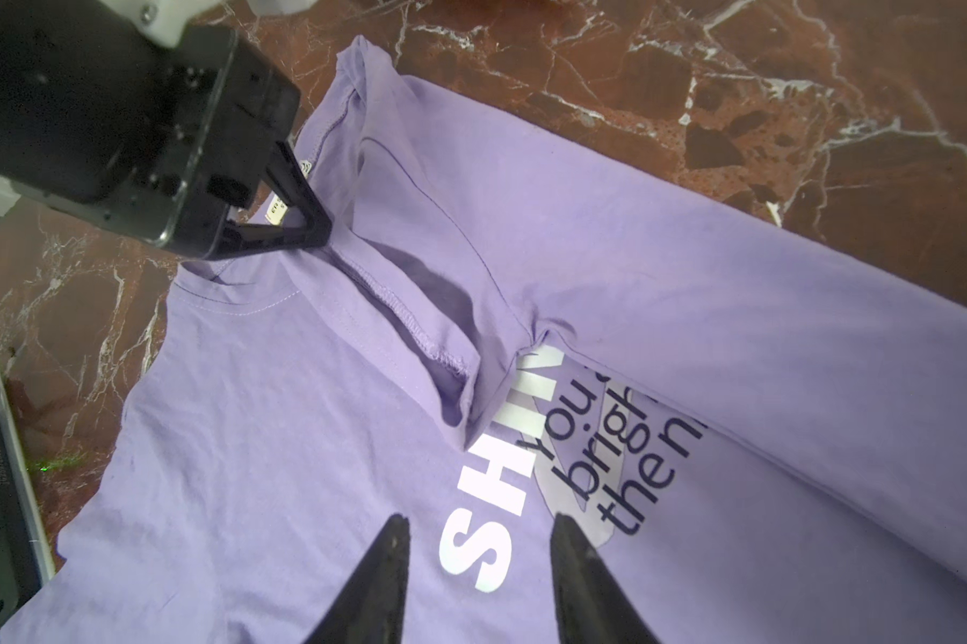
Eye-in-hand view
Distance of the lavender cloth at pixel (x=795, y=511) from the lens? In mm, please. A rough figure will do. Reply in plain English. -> Along the camera's viewing axis, the lavender cloth is 140 millimetres out.
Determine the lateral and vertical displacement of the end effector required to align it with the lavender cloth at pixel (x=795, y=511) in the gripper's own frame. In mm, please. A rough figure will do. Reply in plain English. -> To line the gripper up with the lavender cloth at pixel (x=795, y=511) in its own frame, it should move 125 millimetres right and 36 millimetres down.
